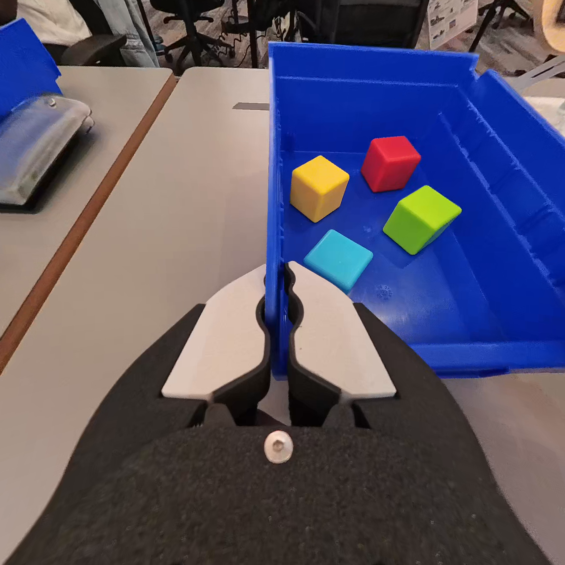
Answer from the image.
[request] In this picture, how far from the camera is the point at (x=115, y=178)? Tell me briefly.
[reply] 32.5cm or so.
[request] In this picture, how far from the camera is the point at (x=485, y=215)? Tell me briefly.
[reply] 21.7cm or so.
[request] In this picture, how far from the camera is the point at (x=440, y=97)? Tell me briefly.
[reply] 26.2cm or so.
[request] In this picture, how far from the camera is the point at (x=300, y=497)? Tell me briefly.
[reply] 4.2cm or so.
